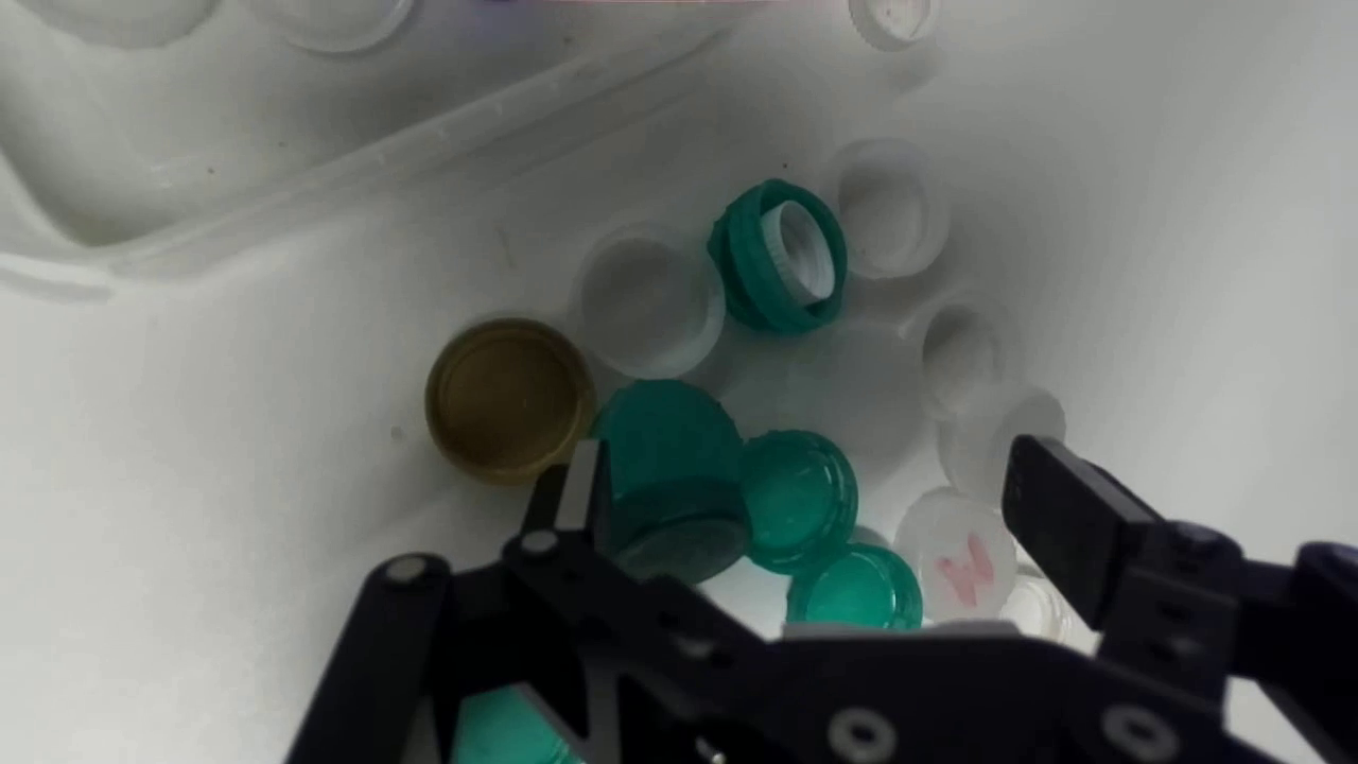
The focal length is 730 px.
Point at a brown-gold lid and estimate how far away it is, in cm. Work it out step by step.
Position in the image: (508, 402)
Opposite edges: (461, 469), (555, 330)
Apparent span = sqrt((555 - 461)^2 + (469 - 330)^2) = 168 px
Physical span: about 4.1 cm
Depth = focal length * physical span / apparent span = 730 * 4.1 / 168 = 17.8 cm
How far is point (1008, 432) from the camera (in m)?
0.22
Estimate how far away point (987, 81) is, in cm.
23.7
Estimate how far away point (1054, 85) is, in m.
0.25
